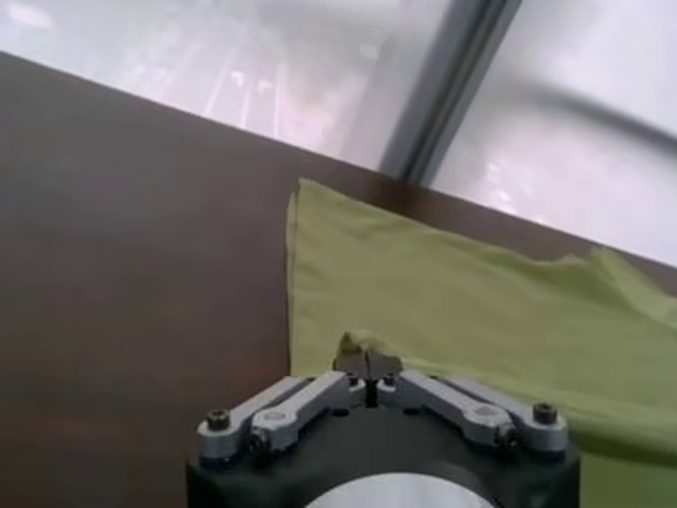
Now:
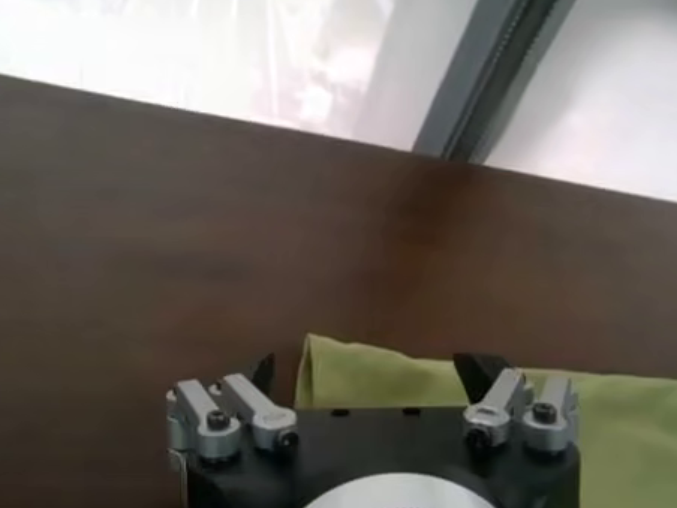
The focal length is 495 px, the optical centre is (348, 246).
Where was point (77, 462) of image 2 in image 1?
[133, 244]
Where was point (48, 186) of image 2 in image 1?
[122, 139]
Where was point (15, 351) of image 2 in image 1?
[104, 199]
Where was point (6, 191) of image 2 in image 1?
[99, 136]
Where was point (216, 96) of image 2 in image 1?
hidden
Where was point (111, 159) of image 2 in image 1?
[158, 134]
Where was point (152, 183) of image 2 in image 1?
[181, 148]
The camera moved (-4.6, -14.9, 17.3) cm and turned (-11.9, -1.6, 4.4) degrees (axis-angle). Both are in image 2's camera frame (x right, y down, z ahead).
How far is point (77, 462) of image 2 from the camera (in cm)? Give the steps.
Same point in image 1: (133, 244)
Lens distortion: small
With the camera's turn undone = (133, 244) rotated by (11.9, 1.6, -4.4) degrees = (142, 157)
Disparity in y = 157 − 462 = -305 px
Pixels from centre = 157 − 246 = -89 px
Depth = (focal length × move down − pixels from centre × move ahead) ÷ disparity = (495 × (-14.9) − (-89) × 17.3) ÷ (-305) = (-7375.5 − (-1539.7)) ÷ (-305) = -5835.8 ÷ (-305) = 19.1 cm
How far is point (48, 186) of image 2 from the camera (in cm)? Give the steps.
Same point in image 1: (122, 139)
Lens distortion: small
With the camera's turn undone = (122, 139) rotated by (11.9, 1.6, -4.4) degrees = (112, 46)
Disparity in y = 46 − 186 = -140 px
Pixels from centre = 46 − 246 = -200 px
Depth = (focal length × move down − pixels from centre × move ahead) ÷ disparity = (495 × (-14.9) − (-200) × 17.3) ÷ (-140) = (-7375.5 − (-3460)) ÷ (-140) = -3915.5 ÷ (-140) = 28.0 cm
